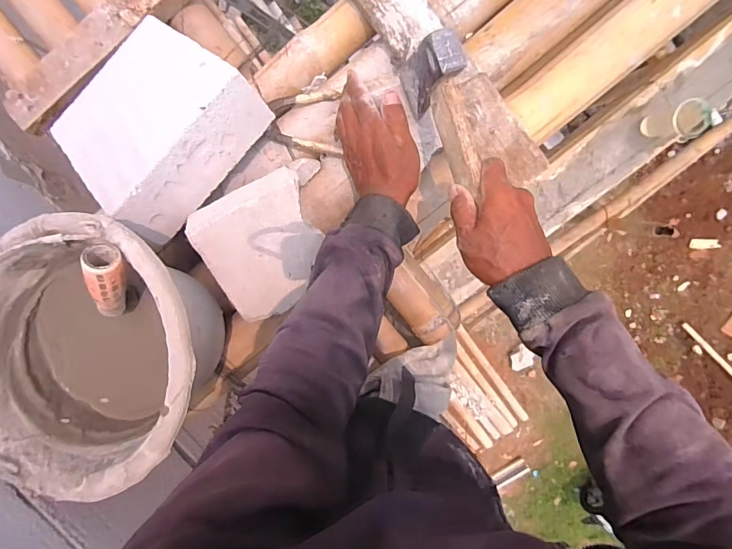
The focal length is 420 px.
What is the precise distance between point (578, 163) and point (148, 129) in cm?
115.9

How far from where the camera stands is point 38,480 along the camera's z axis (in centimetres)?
37.5

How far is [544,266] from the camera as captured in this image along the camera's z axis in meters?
0.342

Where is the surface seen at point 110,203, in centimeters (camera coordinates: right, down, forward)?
(-26.1, -7.2, 41.7)

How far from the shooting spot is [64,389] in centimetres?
45.1

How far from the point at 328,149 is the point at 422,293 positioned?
0.784 feet

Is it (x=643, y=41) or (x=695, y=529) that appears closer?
(x=695, y=529)

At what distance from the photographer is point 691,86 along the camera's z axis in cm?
120.3

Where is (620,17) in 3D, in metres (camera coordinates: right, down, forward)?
(0.293, -0.298, 0.503)

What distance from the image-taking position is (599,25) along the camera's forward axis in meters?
0.512

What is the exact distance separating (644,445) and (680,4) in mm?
502

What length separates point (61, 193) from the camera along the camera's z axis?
30.51 inches

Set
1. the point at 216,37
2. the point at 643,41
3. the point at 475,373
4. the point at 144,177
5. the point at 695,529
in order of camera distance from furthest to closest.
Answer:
1. the point at 475,373
2. the point at 216,37
3. the point at 643,41
4. the point at 144,177
5. the point at 695,529

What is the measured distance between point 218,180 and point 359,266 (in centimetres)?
19.7

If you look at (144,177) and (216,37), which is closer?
(144,177)

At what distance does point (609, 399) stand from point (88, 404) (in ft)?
1.661

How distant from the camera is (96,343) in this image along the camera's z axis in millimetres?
474

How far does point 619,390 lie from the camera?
315mm

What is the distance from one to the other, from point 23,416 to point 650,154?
1.480 m

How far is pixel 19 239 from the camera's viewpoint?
37.4 centimetres

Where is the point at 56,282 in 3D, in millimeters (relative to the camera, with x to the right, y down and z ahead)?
(-338, 9, 444)

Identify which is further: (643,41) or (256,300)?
(643,41)

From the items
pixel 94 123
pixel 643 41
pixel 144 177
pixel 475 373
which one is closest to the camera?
pixel 144 177
